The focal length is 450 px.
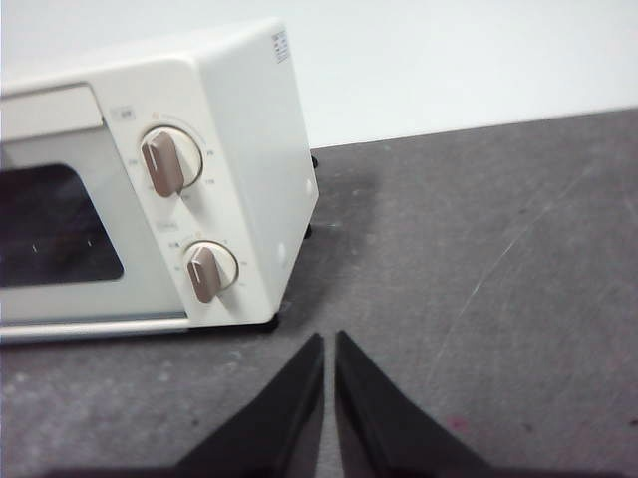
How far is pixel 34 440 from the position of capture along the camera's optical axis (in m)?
0.295

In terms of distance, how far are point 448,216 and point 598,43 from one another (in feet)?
1.234

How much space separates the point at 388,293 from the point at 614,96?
1.703 feet

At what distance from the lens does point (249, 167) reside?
0.287 m

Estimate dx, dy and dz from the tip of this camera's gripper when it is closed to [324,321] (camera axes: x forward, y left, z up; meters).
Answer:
(0.226, 0.003, -0.036)

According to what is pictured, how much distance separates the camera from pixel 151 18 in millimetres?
660

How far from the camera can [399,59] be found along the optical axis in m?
0.650

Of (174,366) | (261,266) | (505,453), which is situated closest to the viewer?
(505,453)

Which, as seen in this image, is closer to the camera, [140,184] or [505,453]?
[505,453]

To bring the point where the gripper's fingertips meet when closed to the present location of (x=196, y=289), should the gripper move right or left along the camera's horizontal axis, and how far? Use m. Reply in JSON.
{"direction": "left", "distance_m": 0.082}

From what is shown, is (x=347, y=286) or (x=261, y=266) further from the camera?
(x=347, y=286)

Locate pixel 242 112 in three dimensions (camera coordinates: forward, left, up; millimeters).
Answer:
(284, 53, 79)

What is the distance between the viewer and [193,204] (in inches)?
10.70

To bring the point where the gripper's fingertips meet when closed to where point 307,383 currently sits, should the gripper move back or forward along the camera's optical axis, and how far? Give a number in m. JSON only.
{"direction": "back", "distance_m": 0.033}

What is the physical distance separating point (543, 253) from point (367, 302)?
0.154 metres

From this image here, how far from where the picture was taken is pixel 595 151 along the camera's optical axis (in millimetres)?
535

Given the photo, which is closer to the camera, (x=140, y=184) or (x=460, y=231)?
(x=140, y=184)

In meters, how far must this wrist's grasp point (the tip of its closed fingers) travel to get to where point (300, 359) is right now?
0.023

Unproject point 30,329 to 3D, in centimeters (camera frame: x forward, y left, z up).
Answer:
(35.2, 23.1, -7.2)

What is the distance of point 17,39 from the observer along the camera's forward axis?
2.286 feet

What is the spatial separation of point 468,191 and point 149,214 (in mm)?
349

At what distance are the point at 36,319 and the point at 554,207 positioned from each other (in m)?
0.463

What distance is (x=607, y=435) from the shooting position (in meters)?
0.231

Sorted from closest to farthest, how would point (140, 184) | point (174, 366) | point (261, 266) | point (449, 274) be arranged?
point (140, 184), point (261, 266), point (174, 366), point (449, 274)

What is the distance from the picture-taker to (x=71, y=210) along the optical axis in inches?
11.45

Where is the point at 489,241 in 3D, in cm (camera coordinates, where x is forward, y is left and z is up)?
(40.6, -14.7, -0.4)

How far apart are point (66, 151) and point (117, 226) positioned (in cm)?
5.3
